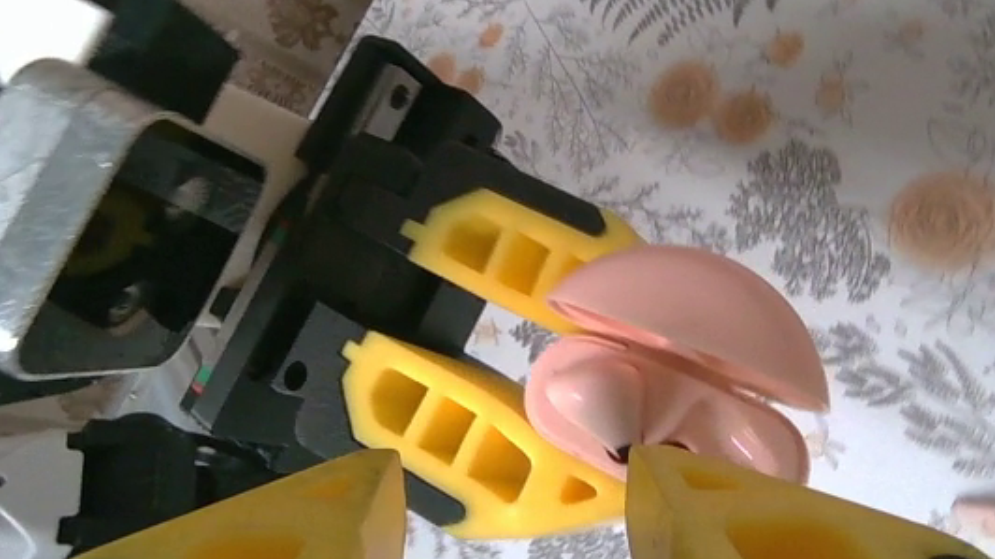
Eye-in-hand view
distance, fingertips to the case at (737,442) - 4.3 cm
